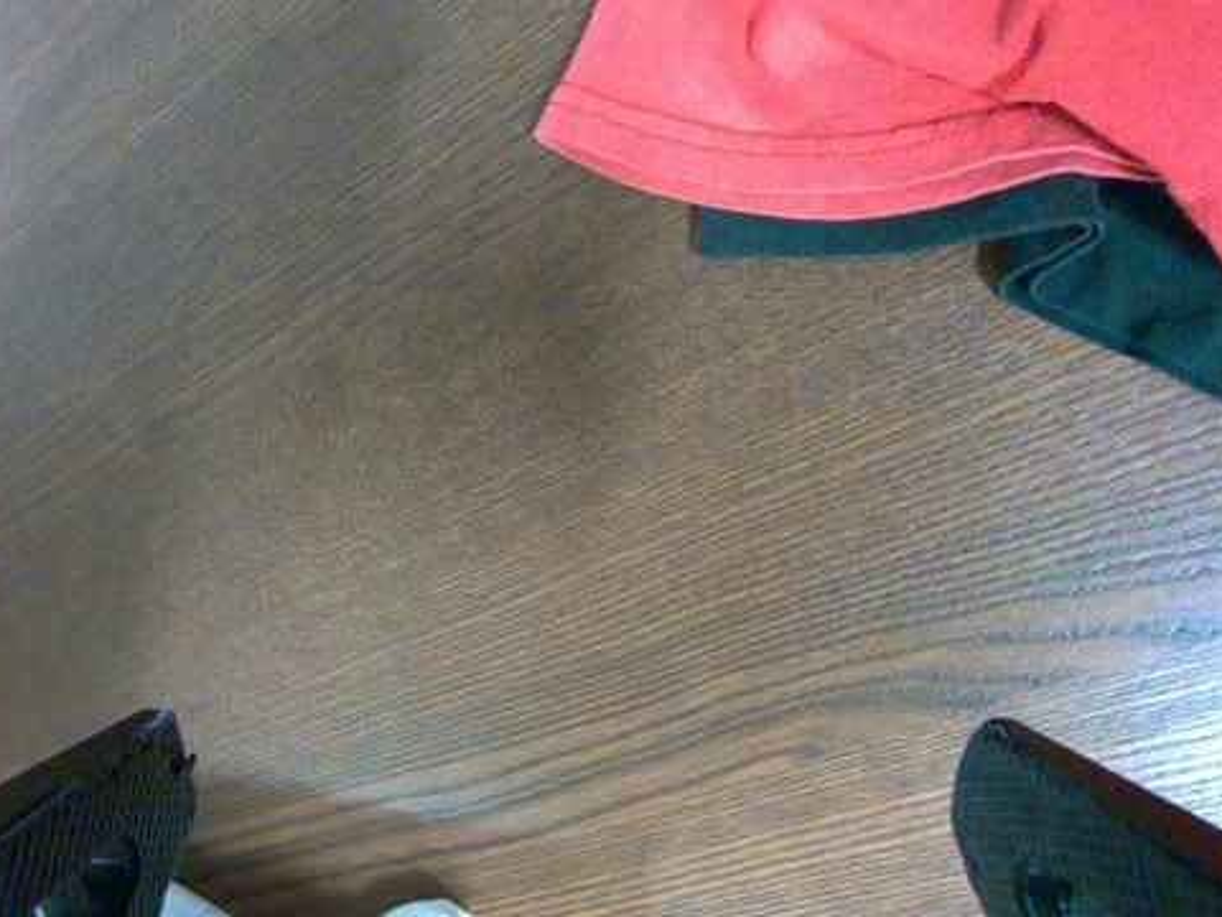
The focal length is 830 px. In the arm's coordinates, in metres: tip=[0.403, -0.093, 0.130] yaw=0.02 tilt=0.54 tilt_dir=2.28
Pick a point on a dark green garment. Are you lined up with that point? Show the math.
Dark green garment: pixel (1108, 266)
Going straight down, the gripper lands at: (758, 575)
Gap right in the picture ≈ 0.080 m
Gap up in the picture ≈ 0.076 m
Picture right, in the arm's axes = (cos(yaw), sin(yaw)) = (cos(0.02), sin(0.02)) = (1.000, 0.020)
Picture up, in the arm's axes = (-sin(yaw), cos(yaw)) = (-0.020, 1.000)
Move = gap right · picture right + gap up · picture up = 0.080 · (1.000, 0.020) + 0.076 · (-0.020, 1.000) = (0.078, 0.078) m
New position = tip + move = (0.403, -0.093) + (0.078, 0.078) = (0.481, -0.015) m
Distance to move = √(0.078² + 0.078²) = 0.110 m
Lined up (within 0.02 m)? 0.110 ≥ 0.02, so no
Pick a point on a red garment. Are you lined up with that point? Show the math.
Red garment: pixel (821, 110)
Going straight down, the gripper lands at: (758, 575)
Gap right in the picture ≈ 0.015 m
Gap up in the picture ≈ 0.120 m
Picture right, in the arm's axes = (cos(yaw), sin(yaw)) = (cos(0.02), sin(0.02)) = (1.000, 0.020)
Picture up, in the arm's axes = (-sin(yaw), cos(yaw)) = (-0.020, 1.000)
Move = gap right · picture right + gap up · picture up = 0.015 · (1.000, 0.020) + 0.120 · (-0.020, 1.000) = (0.013, 0.120) m
New position = tip + move = (0.403, -0.093) + (0.013, 0.120) = (0.416, 0.027) m
Distance to move = √(0.013² + 0.120²) = 0.121 m
Lined up (within 0.02 m)? 0.121 ≥ 0.02, so no
